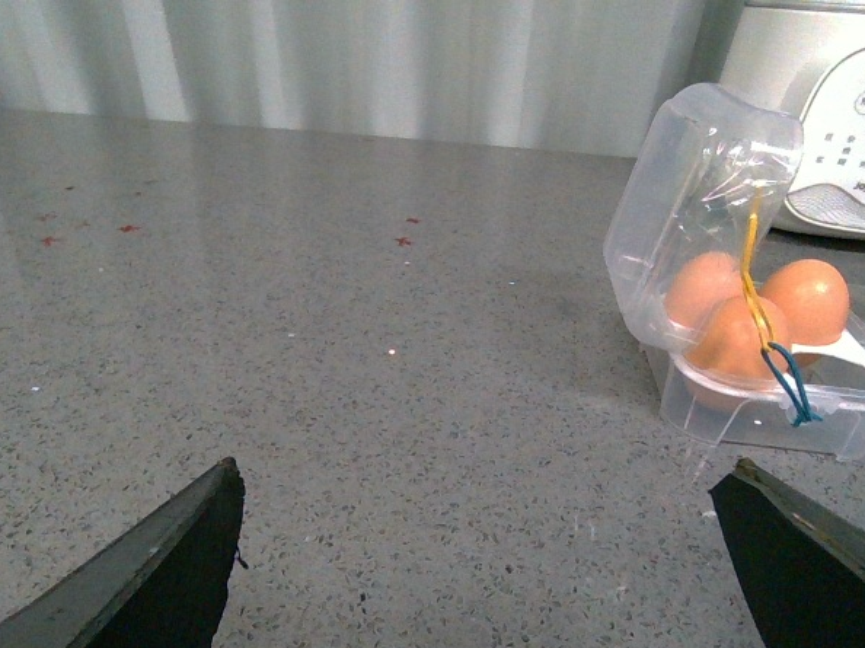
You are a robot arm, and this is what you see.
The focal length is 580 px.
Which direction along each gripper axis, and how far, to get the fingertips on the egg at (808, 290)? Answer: 17.7 centimetres right, 4.2 centimetres down, 18.1 centimetres forward
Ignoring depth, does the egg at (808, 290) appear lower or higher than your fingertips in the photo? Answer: higher
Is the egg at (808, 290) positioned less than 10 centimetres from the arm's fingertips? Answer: no
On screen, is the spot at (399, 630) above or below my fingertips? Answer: below
